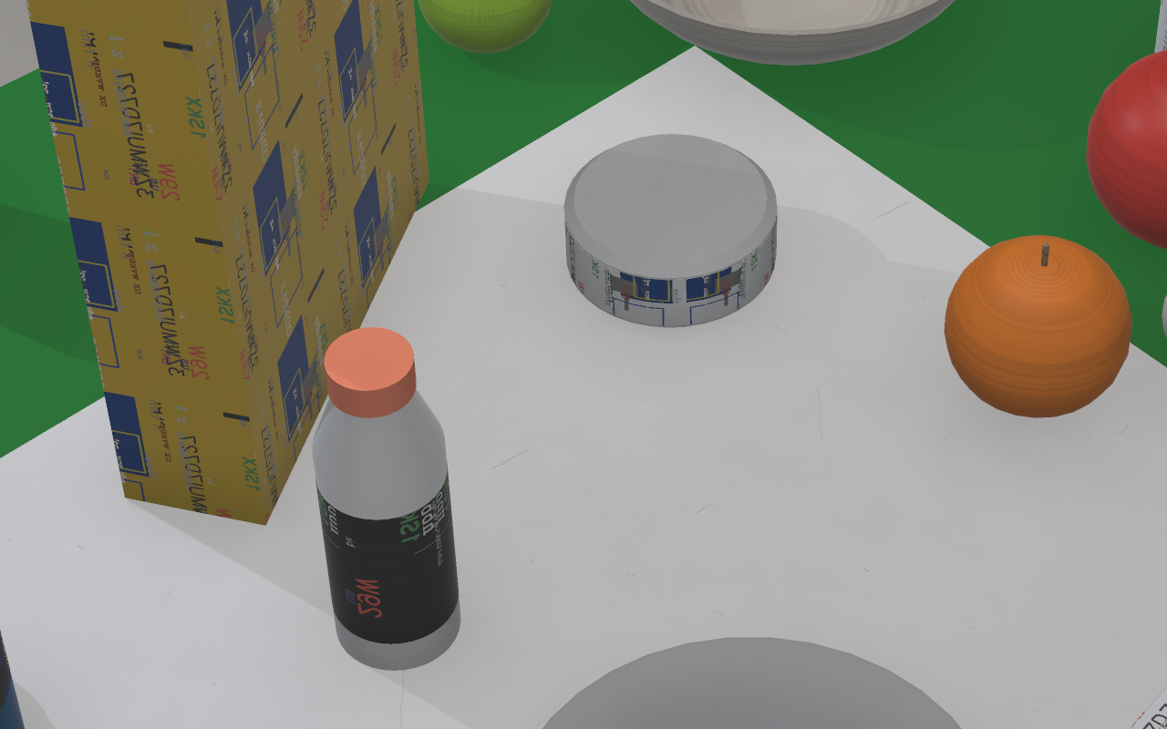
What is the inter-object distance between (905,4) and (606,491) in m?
0.309

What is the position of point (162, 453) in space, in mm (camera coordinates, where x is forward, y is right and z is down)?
(1156, -156, 33)

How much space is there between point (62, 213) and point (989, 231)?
38.4 centimetres

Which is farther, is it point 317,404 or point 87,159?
point 317,404

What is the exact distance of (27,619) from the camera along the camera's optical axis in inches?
44.94

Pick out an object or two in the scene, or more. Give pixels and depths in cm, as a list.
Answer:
- can (670, 231): 122.7 cm

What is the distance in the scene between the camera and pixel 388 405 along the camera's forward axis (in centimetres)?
103.6

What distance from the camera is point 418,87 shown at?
49.78 inches

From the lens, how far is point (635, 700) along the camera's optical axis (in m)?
1.089

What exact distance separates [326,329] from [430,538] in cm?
14.9

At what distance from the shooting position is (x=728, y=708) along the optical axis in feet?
3.579

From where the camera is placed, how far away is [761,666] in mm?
1098

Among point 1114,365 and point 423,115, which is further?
point 423,115

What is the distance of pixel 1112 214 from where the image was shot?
4.080 ft

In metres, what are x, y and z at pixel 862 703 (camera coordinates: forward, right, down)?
(1.086, 0.097, 0.118)

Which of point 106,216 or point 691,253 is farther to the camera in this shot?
point 691,253

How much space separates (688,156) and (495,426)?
0.143 metres

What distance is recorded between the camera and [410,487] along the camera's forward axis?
1055mm
